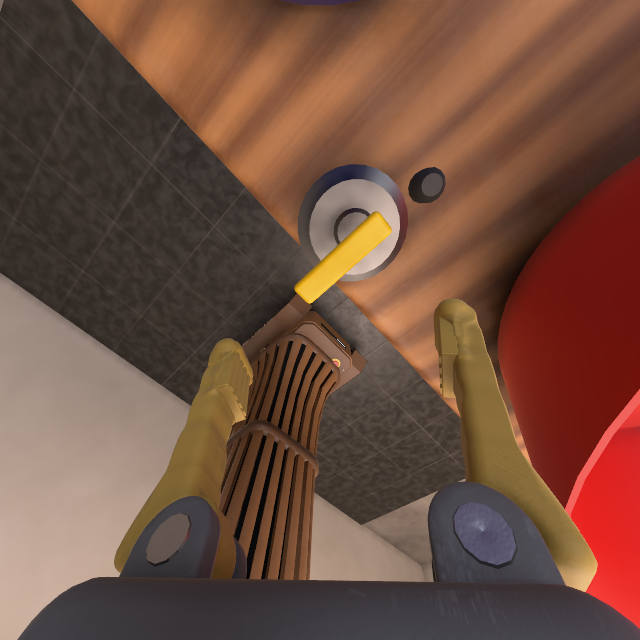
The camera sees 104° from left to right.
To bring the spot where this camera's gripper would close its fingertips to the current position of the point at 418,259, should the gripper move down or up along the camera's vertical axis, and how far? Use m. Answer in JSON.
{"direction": "up", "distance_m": 0.071}

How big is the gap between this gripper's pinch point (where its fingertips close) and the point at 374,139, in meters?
0.178

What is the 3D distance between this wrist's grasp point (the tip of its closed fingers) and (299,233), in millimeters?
134

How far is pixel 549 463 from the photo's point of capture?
143 mm

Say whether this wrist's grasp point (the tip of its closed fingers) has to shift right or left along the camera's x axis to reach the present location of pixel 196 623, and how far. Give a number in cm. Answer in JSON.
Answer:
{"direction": "left", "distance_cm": 2.5}

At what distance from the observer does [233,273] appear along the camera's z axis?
1.097 m

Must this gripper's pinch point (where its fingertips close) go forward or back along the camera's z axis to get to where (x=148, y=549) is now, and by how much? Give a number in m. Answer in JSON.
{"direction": "back", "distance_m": 0.082}

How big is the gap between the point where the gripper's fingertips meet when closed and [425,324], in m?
0.172

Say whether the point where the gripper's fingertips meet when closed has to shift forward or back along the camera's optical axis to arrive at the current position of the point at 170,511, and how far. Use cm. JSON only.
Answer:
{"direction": "back", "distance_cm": 7.5}

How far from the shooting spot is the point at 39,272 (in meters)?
1.133

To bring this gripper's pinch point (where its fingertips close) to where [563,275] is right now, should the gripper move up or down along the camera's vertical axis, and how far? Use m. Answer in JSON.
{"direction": "up", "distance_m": 0.042}

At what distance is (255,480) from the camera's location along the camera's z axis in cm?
54.1

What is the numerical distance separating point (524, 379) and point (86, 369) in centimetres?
159.1

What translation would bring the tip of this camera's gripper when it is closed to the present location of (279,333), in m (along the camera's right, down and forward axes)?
(-0.182, 0.046, 0.931)

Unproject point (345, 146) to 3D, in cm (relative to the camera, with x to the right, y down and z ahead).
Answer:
(2.1, -14.4, 20.6)

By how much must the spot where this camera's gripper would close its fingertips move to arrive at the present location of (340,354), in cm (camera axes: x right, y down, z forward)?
(7.6, 13.0, 88.5)

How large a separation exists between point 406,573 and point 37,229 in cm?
311.0

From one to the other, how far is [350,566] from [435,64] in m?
2.232

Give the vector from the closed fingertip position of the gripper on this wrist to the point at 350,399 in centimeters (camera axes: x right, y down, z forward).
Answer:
(16.0, 42.7, 123.2)

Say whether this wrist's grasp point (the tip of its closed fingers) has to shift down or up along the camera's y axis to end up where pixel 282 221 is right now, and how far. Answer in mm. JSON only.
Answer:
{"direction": "up", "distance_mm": 106}
